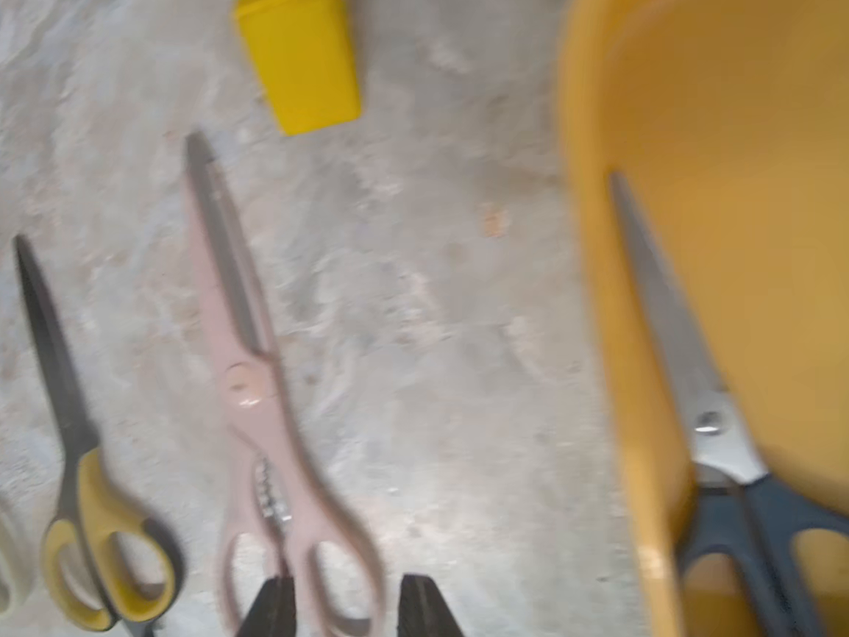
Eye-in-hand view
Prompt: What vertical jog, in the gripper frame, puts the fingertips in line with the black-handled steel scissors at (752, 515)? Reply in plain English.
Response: Shift 3.8 cm down.

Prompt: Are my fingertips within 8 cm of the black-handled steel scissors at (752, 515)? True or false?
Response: False.

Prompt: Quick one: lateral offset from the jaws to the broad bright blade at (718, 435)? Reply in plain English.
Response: From here, 11.6 cm to the right.

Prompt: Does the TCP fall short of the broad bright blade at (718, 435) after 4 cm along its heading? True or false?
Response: True.

